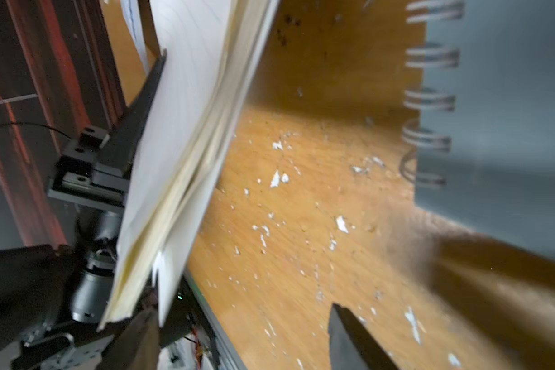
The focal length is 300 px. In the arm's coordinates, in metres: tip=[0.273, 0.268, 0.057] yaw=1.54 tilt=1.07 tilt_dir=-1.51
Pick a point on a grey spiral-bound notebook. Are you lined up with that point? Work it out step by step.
Grey spiral-bound notebook: at (536, 137)
Spot straight below the gripper: (354, 260)
Offset right in the image ~ 0.031 m
Offset up in the image ~ 0.066 m
Image right, in the arm's axes = (cos(yaw), sin(yaw)) = (cos(1.54), sin(1.54)) = (0.031, 1.000)
Image up, in the arm's axes = (-sin(yaw), cos(yaw)) = (-1.000, 0.031)
Move = offset right * image right + offset up * image up = 0.031 * (0.031, 1.000) + 0.066 * (-1.000, 0.031) = (-0.065, 0.033) m
New position = tip + move = (0.273, 0.268) + (-0.065, 0.033) = (0.208, 0.301) m
Distance to move = sqrt((-0.065)**2 + 0.033**2) = 0.073 m
Lined up (within 0.02 m)? 0.073 >= 0.02, so no
